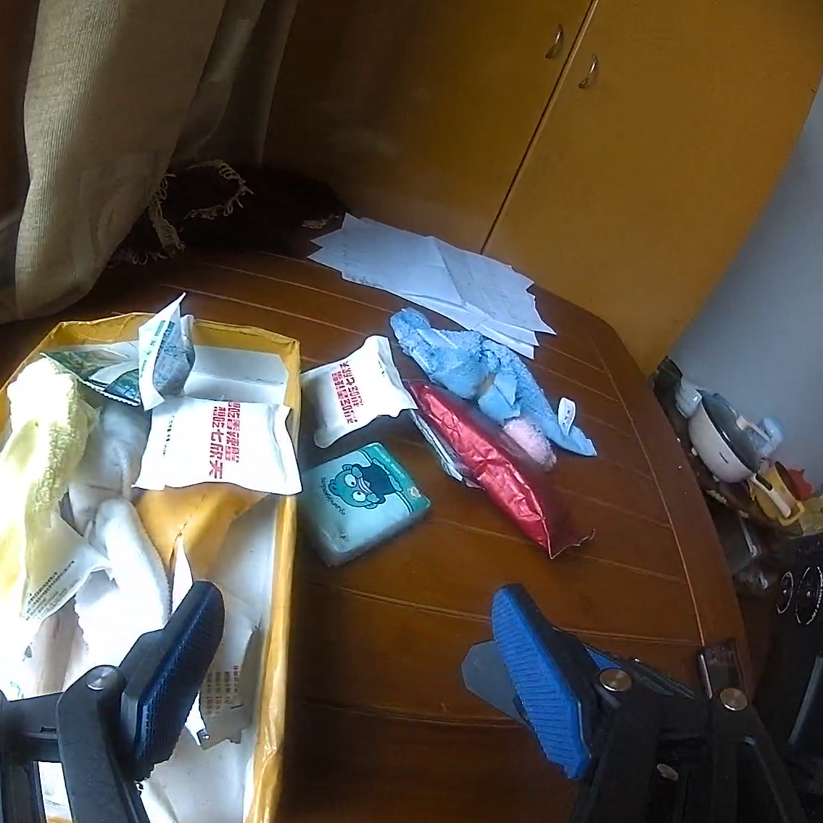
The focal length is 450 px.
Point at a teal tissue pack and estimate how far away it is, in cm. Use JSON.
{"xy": [365, 498], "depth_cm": 26.0}
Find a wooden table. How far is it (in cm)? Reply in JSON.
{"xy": [437, 597], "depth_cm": 25.2}
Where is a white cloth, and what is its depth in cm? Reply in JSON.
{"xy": [126, 542], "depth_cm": 17.7}
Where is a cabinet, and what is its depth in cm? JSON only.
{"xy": [655, 150], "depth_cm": 44.8}
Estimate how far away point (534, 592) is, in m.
0.274
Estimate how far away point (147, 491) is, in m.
0.206
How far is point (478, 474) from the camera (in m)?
0.286
